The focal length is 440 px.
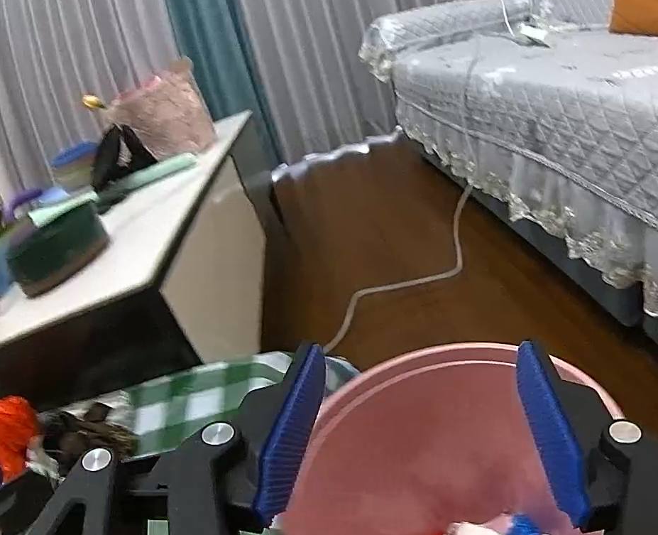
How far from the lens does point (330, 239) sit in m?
1.306

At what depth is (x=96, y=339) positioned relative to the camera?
1.241 ft

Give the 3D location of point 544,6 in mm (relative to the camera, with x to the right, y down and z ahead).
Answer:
(804, -1042, 1342)

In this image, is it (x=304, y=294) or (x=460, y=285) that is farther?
(x=304, y=294)

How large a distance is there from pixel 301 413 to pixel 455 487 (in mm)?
415

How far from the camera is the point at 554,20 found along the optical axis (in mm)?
1295

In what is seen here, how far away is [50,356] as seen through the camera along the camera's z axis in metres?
0.381

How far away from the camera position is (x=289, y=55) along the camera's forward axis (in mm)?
1981

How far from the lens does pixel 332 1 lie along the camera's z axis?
73.28 inches

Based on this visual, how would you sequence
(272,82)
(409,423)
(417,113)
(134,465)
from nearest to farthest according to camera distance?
(134,465)
(409,423)
(417,113)
(272,82)

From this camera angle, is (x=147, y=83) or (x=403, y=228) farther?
(x=403, y=228)

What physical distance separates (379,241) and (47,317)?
3.047 ft

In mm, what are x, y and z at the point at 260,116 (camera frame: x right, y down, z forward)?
(-361, -741, 2077)

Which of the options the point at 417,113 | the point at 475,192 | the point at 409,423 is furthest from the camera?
the point at 417,113

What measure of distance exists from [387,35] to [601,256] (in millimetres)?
1285

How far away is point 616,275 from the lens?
50.4 centimetres

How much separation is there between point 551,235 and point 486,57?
52.1 cm

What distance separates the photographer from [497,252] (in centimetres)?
94.6

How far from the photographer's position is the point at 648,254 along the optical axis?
428mm

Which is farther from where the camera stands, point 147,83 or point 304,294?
point 304,294

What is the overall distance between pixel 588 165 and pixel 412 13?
1302 mm

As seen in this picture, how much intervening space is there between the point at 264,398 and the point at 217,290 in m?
0.466

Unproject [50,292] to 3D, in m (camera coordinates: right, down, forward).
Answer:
(-0.330, 0.033, 0.436)
